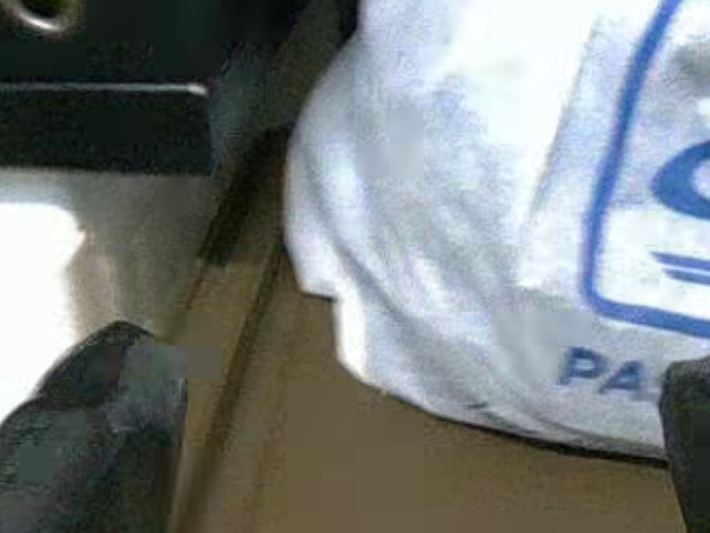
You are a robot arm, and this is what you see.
depth at the white plastic bag @ (694, 156): 232 millimetres
depth at point (129, 329): 95 millimetres
depth at point (171, 218): 347 millimetres
depth at point (218, 260): 367 millimetres
